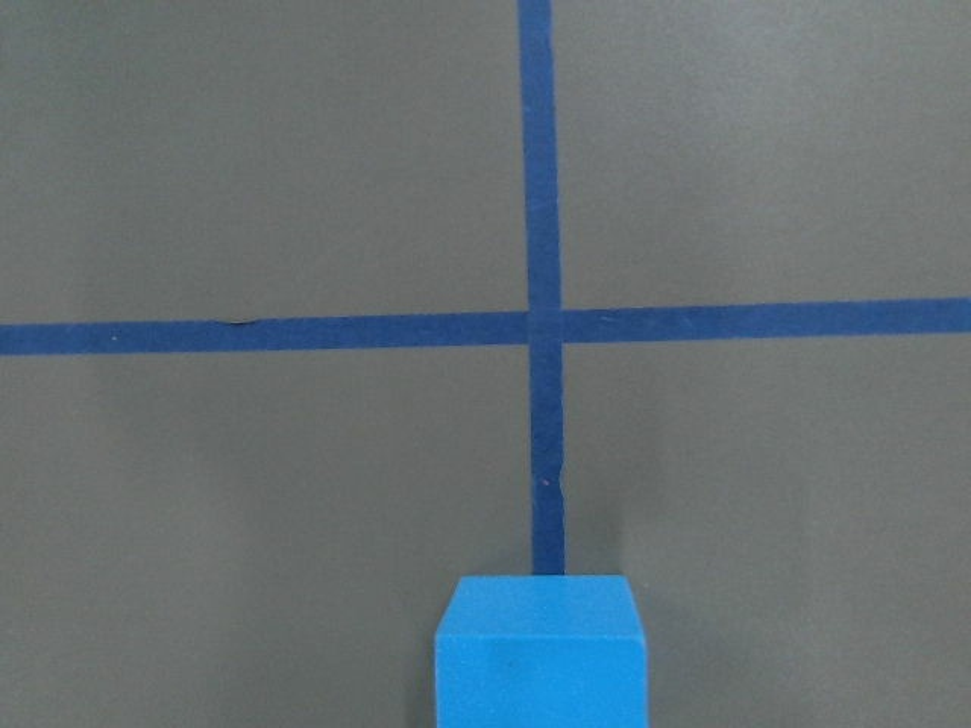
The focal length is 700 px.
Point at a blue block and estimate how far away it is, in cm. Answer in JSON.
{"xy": [534, 651], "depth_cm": 16.4}
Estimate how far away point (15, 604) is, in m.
0.229
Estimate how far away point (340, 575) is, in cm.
21.9
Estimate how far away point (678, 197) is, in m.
0.208
